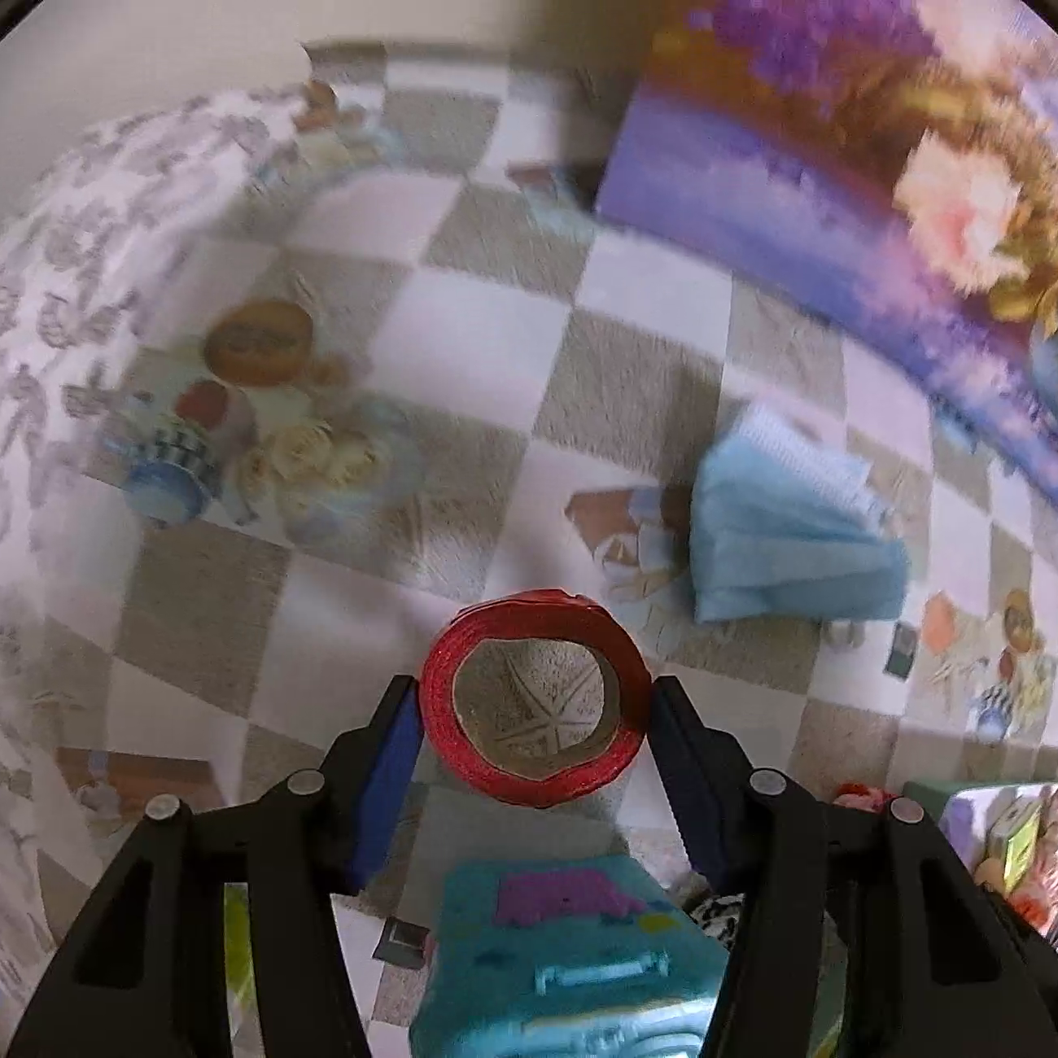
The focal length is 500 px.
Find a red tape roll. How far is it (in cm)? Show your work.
Position in the image: (535, 615)
Endpoints: (424, 728), (648, 670)
Apparent size = sqrt((648 - 424)**2 + (728 - 670)**2) = 231 px
True size ~ 5.5 cm
Depth = focal length * true size / apparent size = 500 * 5.5 / 231 = 11.9 cm
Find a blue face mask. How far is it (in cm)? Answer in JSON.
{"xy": [788, 519], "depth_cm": 15.4}
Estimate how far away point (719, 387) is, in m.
0.184
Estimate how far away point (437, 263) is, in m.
0.177
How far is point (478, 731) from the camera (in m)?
0.157
